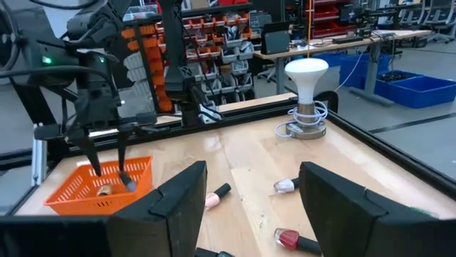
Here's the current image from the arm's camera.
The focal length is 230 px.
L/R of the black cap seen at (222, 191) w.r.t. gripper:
left
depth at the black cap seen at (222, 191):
0.40 metres
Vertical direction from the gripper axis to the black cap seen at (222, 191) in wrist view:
down
